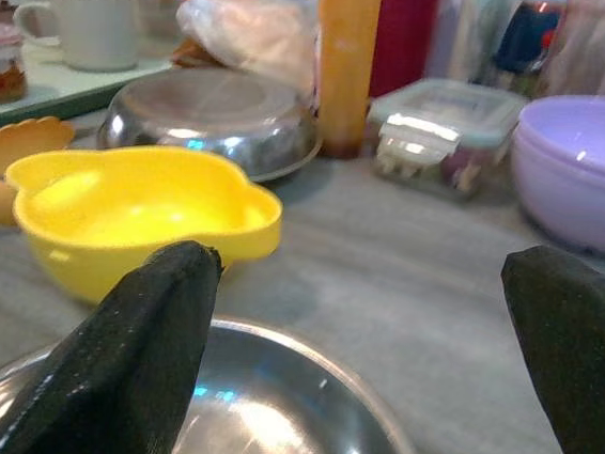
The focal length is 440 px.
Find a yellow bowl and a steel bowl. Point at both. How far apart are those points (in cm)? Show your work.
Yellow bowl: pixel (135, 214), depth ≈ 26.6 cm
Steel bowl: pixel (274, 422), depth ≈ 15.1 cm
Gap across the image ≈ 12.6 cm
Depth gap = 26.6 - 15.1 = 11.5 cm
Distance = √(gap across the image² + depth gap²) = √(12.6² + 11.5²) = 17.1 cm
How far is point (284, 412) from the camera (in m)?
0.152
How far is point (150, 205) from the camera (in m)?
0.269
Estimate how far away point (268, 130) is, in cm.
31.1
